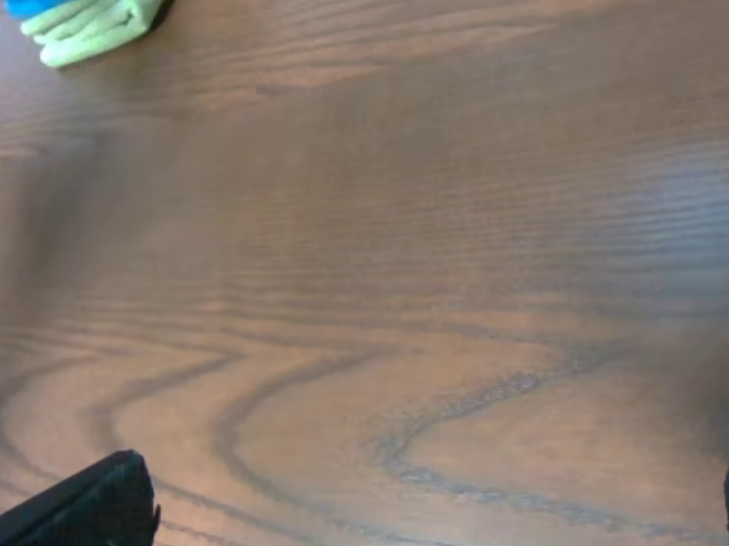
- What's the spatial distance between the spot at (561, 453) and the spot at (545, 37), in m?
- ~0.214 metres
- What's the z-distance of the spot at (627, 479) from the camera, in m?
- ~0.205 metres
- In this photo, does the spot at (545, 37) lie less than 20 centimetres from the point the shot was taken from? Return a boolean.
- False
